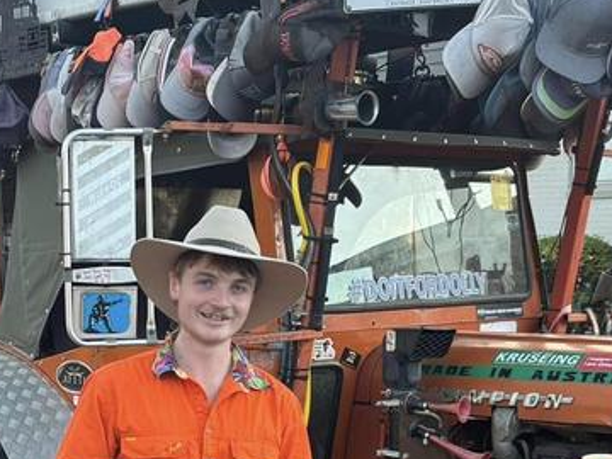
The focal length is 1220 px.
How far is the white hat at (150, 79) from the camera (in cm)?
359.0
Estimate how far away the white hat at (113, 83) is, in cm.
368.6
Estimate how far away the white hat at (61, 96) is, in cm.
388.7
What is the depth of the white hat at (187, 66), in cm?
347.7
